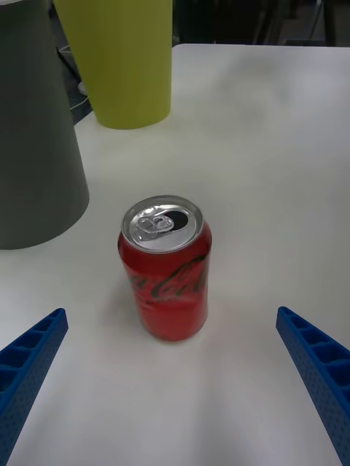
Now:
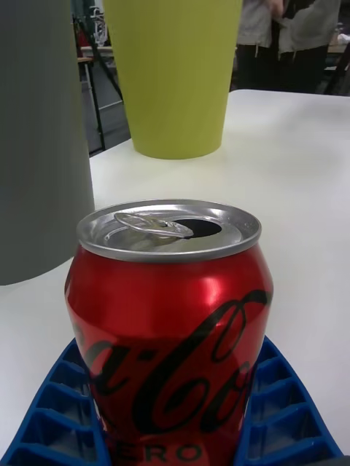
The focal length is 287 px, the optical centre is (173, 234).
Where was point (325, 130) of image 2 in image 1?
[255, 85]
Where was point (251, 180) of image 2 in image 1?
[197, 141]
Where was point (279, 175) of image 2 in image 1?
[219, 133]
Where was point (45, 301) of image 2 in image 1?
[70, 249]
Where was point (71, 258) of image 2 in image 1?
[77, 219]
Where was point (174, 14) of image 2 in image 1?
[118, 11]
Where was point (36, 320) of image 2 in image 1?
[69, 262]
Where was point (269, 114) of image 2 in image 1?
[208, 72]
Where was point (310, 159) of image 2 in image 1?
[242, 115]
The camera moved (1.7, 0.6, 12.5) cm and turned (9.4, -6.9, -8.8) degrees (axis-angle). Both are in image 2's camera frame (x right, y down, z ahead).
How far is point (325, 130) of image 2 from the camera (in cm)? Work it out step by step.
Same point in image 1: (255, 85)
Lens distortion: small
With the camera's turn undone = (255, 85) rotated by (-9.4, 6.9, 8.8) degrees = (305, 151)
Disparity in y = 151 − 130 = 21 px
Pixels from centre = 151 − 234 = -83 px
Depth = (focal length × move down − pixels from centre × move ahead) ÷ disparity = (287 × 0.6 − (-83) × 12.5) ÷ 21 = (172.2 − (-1037.5)) ÷ 21 = 1209.7 ÷ 21 = 57.6 cm
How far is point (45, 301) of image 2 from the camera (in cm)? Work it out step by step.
Same point in image 1: (70, 249)
Lens distortion: small
With the camera's turn undone = (70, 249) rotated by (-9.4, 6.9, 8.8) degrees = (101, 282)
Disparity in x = 101 − 45 = 56 px
Pixels from centre = 101 − 173 = -72 px
Depth = (focal length × move right − pixels from centre × move ahead) ÷ disparity = (287 × 1.7 − (-72) × 12.5) ÷ 56 = (487.9 − (-900)) ÷ 56 = 1387.9 ÷ 56 = 24.8 cm
